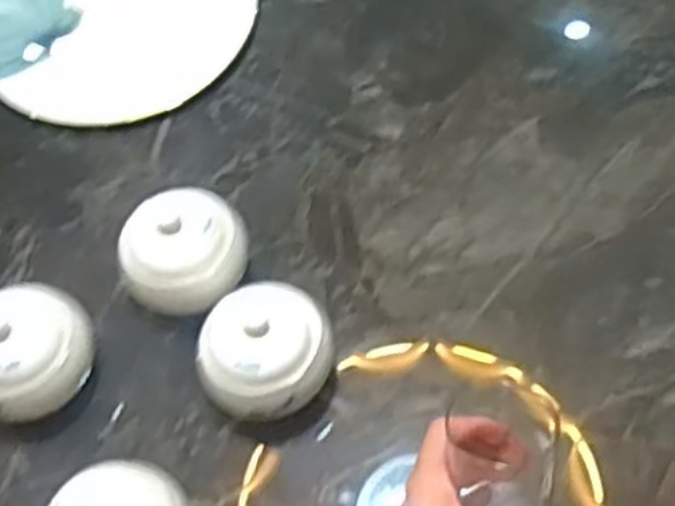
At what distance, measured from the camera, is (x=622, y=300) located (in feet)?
2.620

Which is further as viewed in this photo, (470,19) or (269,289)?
(470,19)

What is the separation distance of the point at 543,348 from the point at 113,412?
375 mm

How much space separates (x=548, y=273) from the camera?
0.820m

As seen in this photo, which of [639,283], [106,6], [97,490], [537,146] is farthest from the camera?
[106,6]

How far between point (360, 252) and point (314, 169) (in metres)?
0.103

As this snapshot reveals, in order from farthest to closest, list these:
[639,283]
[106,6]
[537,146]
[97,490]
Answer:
1. [106,6]
2. [537,146]
3. [639,283]
4. [97,490]

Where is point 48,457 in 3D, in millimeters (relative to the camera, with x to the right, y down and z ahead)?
(-233, 166, 793)

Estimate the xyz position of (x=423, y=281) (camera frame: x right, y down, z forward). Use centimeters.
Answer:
(7.6, 2.5, 82.4)

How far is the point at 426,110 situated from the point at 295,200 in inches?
6.29

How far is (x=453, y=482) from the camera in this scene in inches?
20.45

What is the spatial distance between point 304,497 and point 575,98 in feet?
1.504

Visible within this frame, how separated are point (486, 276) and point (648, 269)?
142mm

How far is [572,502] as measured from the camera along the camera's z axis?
0.694 m

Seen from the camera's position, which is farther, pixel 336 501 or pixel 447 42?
pixel 447 42

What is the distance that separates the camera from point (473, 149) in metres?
0.890

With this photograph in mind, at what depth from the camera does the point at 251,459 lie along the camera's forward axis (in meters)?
0.751

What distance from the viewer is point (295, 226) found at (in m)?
0.859

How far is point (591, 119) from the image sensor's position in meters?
0.892

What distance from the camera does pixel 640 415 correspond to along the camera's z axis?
744 millimetres

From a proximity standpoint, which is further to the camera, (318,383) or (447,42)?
(447,42)

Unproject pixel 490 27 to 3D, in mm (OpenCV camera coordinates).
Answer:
(156, -230, 950)

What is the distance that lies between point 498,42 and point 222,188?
0.315 m
